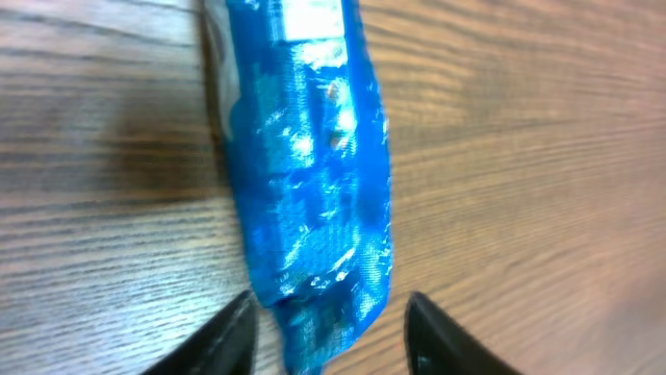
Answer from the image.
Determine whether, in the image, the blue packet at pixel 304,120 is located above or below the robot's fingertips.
Above.
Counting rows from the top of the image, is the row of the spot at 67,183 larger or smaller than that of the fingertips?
Smaller.
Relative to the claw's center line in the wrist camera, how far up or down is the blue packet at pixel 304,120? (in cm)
4.7 cm up.
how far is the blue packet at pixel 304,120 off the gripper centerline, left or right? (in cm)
0.8 cm to the left.
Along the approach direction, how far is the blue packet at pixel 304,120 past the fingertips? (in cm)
Approximately 2.7 cm.
